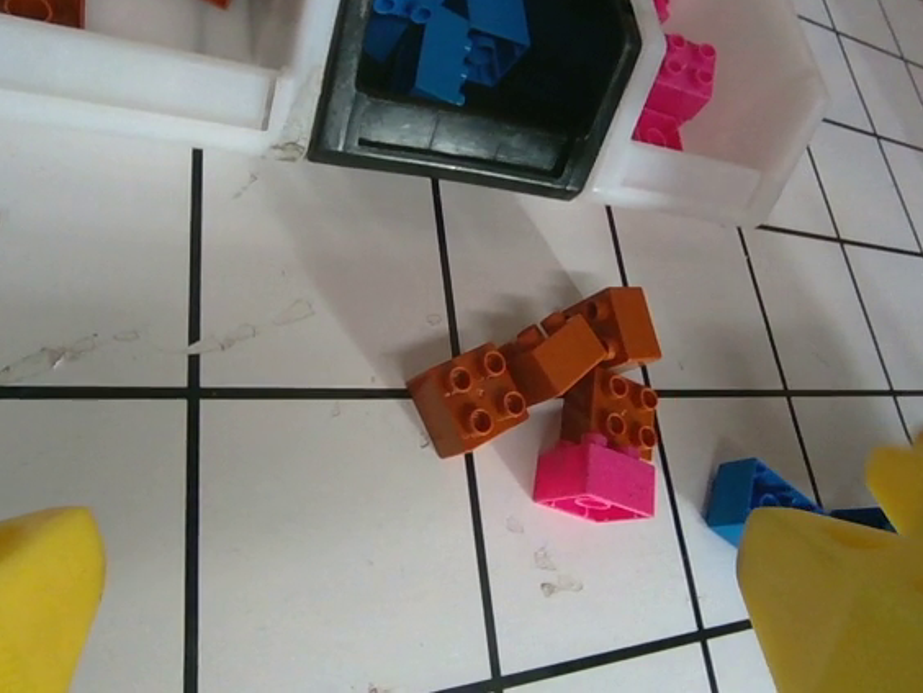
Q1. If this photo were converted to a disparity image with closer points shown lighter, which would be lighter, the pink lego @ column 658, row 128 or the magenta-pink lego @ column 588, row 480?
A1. the magenta-pink lego

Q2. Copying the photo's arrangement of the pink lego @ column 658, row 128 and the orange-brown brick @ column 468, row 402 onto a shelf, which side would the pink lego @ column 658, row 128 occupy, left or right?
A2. right

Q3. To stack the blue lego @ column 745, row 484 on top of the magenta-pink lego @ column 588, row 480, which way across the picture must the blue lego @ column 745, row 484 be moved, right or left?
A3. left

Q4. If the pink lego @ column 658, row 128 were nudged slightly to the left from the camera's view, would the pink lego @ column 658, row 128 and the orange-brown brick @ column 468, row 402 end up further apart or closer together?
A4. closer together

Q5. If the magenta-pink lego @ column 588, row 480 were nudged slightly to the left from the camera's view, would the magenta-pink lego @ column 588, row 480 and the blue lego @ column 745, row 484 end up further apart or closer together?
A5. further apart

